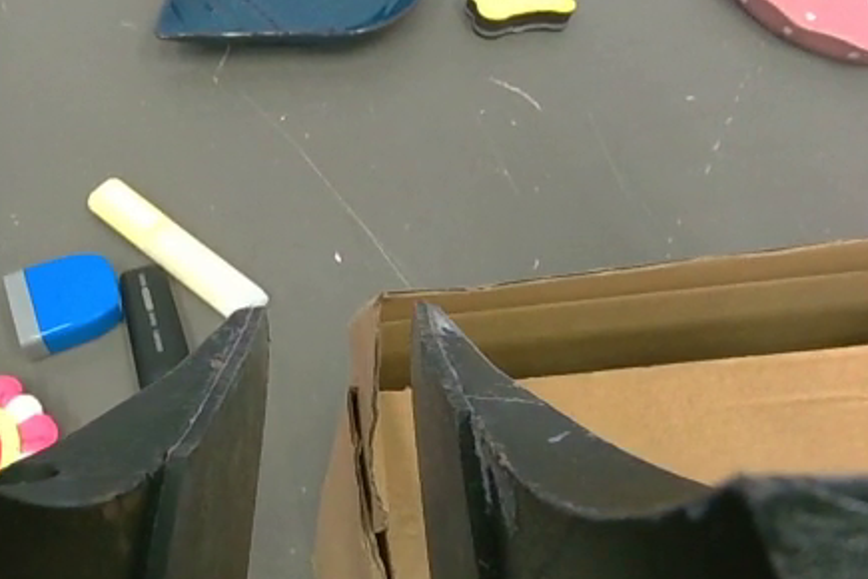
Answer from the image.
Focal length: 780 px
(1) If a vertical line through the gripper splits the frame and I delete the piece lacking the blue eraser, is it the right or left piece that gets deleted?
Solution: Right
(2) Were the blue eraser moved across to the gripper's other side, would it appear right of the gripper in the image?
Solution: Yes
